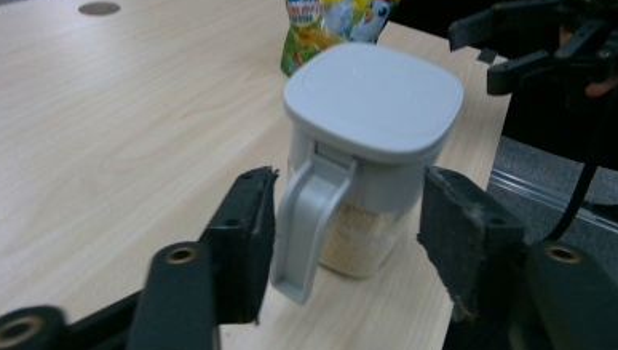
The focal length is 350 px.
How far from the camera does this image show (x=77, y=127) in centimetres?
29.4

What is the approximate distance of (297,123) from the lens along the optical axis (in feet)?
0.489

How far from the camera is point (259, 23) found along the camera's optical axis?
479mm

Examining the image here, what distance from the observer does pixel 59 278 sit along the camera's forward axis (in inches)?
8.02

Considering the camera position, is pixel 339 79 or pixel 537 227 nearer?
pixel 339 79

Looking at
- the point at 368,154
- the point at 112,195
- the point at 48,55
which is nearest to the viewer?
the point at 368,154

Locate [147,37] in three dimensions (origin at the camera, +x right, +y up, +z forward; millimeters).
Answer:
(-194, 165, 418)

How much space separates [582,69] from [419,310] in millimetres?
202

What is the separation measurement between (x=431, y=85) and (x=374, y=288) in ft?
0.410

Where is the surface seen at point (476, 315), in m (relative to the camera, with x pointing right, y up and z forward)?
(0.036, -0.030, 0.074)

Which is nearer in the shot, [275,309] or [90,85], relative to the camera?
[275,309]

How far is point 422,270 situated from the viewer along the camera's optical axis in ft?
0.742

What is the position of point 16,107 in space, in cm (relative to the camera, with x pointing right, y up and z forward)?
(-25.1, 5.8, 30.4)

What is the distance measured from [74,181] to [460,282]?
0.268 m

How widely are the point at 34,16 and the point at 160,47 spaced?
6.62 inches

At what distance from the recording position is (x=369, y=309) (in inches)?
8.08

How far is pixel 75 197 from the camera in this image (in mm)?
243

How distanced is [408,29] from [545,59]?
31.6cm

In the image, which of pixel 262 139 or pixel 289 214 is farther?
pixel 262 139

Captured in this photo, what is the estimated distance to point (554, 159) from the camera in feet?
4.111

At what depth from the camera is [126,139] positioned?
0.289 meters

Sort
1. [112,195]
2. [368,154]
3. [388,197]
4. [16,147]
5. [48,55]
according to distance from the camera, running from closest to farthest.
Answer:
[368,154] < [388,197] < [112,195] < [16,147] < [48,55]

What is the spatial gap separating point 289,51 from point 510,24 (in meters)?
0.209
